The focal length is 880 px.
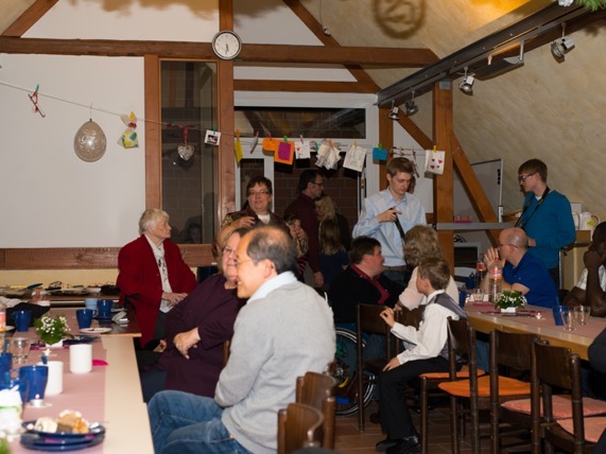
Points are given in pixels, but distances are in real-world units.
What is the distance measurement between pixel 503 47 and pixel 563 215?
4.55 ft

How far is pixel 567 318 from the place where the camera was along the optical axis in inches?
174

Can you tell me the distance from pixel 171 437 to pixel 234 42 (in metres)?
5.52

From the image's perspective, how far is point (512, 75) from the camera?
25.5ft

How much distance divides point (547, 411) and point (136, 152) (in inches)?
206

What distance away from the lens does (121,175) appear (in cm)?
804

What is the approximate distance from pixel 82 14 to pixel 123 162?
143cm

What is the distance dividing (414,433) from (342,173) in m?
6.73

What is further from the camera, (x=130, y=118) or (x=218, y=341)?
(x=130, y=118)

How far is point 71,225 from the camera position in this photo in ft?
26.2

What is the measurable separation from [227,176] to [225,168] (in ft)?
0.27

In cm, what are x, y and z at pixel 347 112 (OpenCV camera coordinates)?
(53, -135, 1048)

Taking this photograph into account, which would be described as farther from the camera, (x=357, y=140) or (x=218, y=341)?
(x=357, y=140)

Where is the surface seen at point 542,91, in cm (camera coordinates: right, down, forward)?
(205, -116, 756)

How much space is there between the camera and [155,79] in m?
8.07

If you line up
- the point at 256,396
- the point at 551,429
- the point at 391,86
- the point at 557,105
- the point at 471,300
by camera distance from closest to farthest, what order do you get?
the point at 256,396 → the point at 551,429 → the point at 471,300 → the point at 557,105 → the point at 391,86

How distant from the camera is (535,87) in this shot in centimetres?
761

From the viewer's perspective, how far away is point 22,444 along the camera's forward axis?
2.12 m

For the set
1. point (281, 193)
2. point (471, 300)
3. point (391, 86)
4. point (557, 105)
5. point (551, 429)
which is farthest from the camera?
point (281, 193)

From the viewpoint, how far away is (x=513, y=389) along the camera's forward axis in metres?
4.38

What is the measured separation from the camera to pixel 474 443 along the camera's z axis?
13.8 feet

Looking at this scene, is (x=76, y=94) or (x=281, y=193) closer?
(x=76, y=94)

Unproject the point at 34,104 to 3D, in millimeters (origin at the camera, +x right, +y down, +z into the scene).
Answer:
(-2412, -1101, 7925)
